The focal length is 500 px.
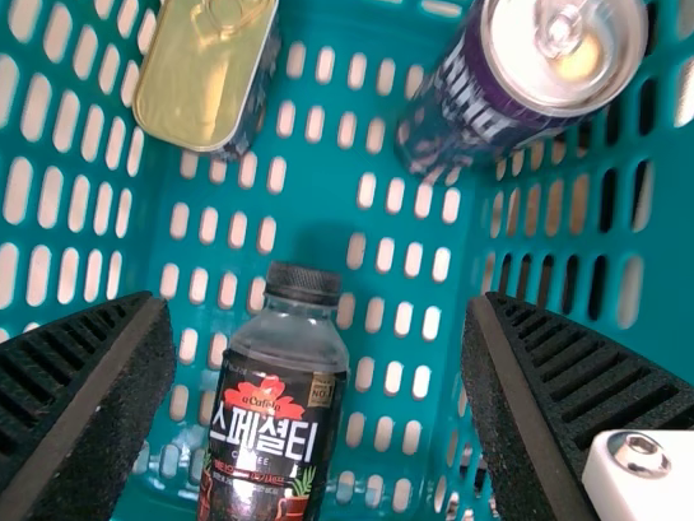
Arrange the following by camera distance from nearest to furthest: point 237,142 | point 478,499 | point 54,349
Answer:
point 54,349 < point 478,499 < point 237,142

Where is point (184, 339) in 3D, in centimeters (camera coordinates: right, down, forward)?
(-9.9, 4.8, 30.2)

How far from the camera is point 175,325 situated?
302 mm

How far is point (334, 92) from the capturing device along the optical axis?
303 millimetres

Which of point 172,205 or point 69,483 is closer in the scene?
point 69,483

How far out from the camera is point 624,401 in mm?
80

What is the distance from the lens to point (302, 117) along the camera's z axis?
30.2 centimetres

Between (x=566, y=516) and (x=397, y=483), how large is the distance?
26.8cm

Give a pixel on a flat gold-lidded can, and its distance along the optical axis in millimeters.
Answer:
(206, 59), 251 millimeters

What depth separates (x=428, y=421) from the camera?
30.9cm

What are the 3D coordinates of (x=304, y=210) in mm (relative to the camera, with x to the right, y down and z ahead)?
(-25, -30, 303)

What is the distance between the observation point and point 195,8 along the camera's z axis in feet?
0.819

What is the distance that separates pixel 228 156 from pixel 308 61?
7.8cm

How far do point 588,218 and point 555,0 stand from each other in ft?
0.264

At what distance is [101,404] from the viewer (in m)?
0.082

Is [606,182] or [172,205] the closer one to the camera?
[606,182]

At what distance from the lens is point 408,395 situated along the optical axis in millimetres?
308

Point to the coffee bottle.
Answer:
[270, 441]

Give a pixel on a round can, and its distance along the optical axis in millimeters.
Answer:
(525,66), 156 millimeters

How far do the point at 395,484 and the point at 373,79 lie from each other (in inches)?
9.90
